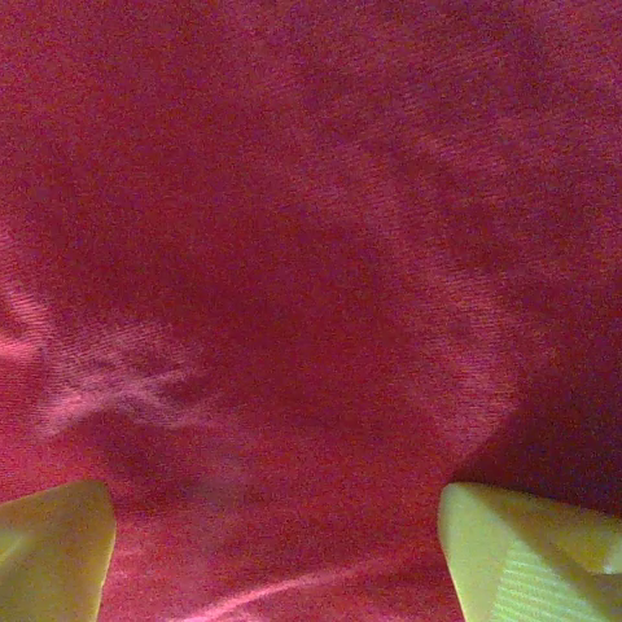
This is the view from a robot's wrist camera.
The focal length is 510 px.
Say whether the arm needs to shift left or right to align with the red cloth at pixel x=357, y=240. It's right for the red cloth.
Where along the depth axis is the red cloth, counting from the camera? Report lengths in centimetres. It's about 7.1cm away.
Please report the up or down distance, in the wrist camera image, between the gripper's pointing line and the red cloth. Report lengths in centimetres. Move 5.0cm up.
